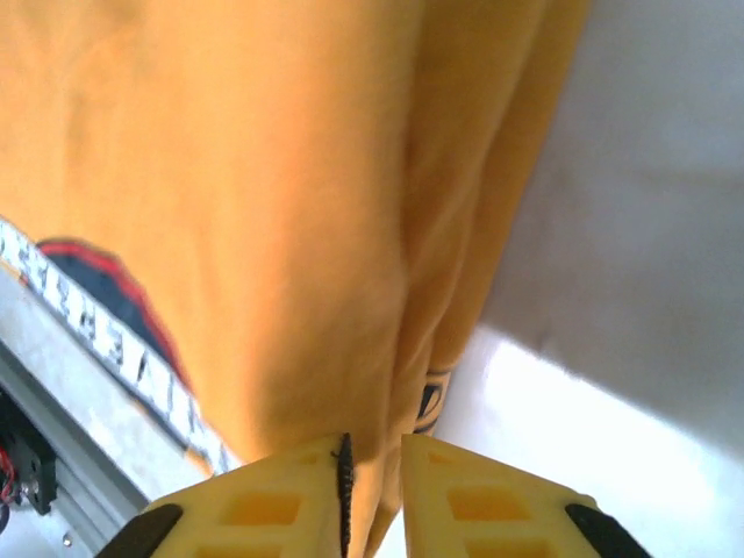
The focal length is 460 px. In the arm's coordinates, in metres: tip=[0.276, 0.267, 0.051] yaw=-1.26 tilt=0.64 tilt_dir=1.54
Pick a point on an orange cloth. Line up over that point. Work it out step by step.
Orange cloth: pixel (303, 171)
Where the gripper would land: (377, 454)
Offset right in the picture ≈ -0.012 m
Offset up in the picture ≈ 0.056 m
Picture right, in the arm's axes = (cos(yaw), sin(yaw)) = (cos(-1.26), sin(-1.26)) = (0.306, -0.952)
Picture up, in the arm's axes = (-sin(yaw), cos(yaw)) = (0.952, 0.306)
Move = offset right × picture right + offset up × picture up = -0.012 × (0.306, -0.952) + 0.056 × (0.952, 0.306) = (0.050, 0.029) m
Target = tip + move = (0.276, 0.267) + (0.050, 0.029) = (0.326, 0.296) m
Distance to move = √(0.050² + 0.029²) = 0.058 m
Lined up before moving (within 0.02 m)? 0.058 ≥ 0.02, so no
